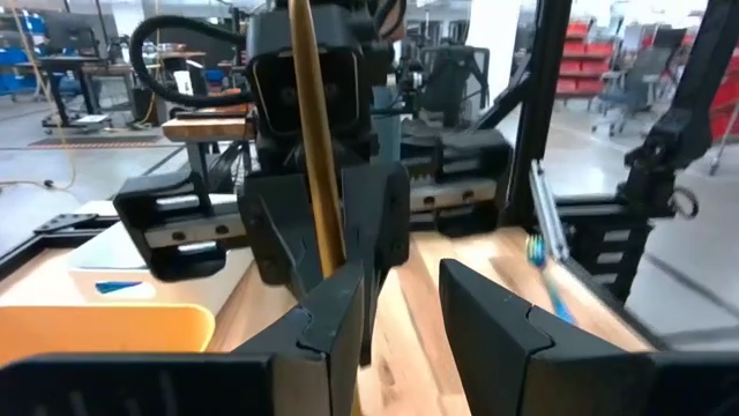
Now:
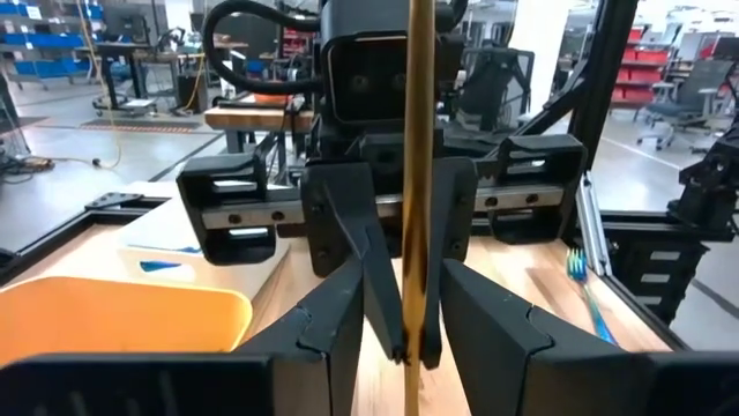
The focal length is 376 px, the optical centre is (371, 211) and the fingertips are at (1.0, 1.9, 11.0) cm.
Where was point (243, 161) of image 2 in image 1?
[180, 179]
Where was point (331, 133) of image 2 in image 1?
[269, 145]
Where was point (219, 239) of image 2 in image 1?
[167, 257]
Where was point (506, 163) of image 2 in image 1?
[441, 163]
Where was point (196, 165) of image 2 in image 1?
[134, 186]
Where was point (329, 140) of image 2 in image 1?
[268, 152]
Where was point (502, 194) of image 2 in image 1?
[440, 193]
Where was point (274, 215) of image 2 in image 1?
[218, 229]
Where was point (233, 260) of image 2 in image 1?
[183, 276]
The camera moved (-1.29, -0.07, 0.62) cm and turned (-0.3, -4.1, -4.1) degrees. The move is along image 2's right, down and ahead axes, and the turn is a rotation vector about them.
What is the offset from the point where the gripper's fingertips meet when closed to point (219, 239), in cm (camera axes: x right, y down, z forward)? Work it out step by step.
Same point in image 1: (167, 257)
Lens distortion: small
With the camera's turn undone = (167, 257) rotated by (0.3, 4.1, 4.1) degrees = (198, 240)
Shift in x = 198 − 219 = -21 px
Pixels from centre = 198 − 371 = -173 px
Depth = (focal length × move right − pixels from centre × move ahead) ÷ shift = (376 × (-1.29) − (-173) × 0.62) ÷ (-21) = (-485.04 − (-107.26)) ÷ (-21) = -377.78 ÷ (-21) = 18.0 cm
Right of the camera = (x − centre x) × depth ÷ focal length = (219 − 371) × 18.0 ÷ 376 = -7.3 cm
Down from the camera = (y − centre y) × depth ÷ focal length = (239 − 211) × 18.0 ÷ 376 = 1.3 cm
From the fingertips = (right, down, depth) − fingertips = (-7.3, 1.3, 18.0) − (1.0, 1.9, 11.0) = (-8.3, -0.6, 7.0) cm
Is that point where the fingertips would close? no
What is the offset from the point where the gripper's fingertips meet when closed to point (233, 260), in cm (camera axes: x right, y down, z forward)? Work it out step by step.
Same point in image 1: (183, 276)
Lens distortion: small
With the camera's turn undone = (183, 276) rotated by (0.3, 4.1, 4.1) degrees = (212, 260)
Shift in x = 212 − 233 = -21 px
Pixels from centre = 212 − 371 = -159 px
Depth = (focal length × move right − pixels from centre × move ahead) ÷ shift = (376 × (-1.29) − (-159) × 0.62) ÷ (-21) = (-485.04 − (-98.58)) ÷ (-21) = -386.46 ÷ (-21) = 18.4 cm
Right of the camera = (x − centre x) × depth ÷ focal length = (233 − 371) × 18.4 ÷ 376 = -6.8 cm
Down from the camera = (y − centre y) × depth ÷ focal length = (260 − 211) × 18.4 ÷ 376 = 2.4 cm
From the fingertips = (right, down, depth) − fingertips = (-6.8, 2.4, 18.4) − (1.0, 1.9, 11.0) = (-7.8, 0.5, 7.4) cm
Is that point where the fingertips would close? no
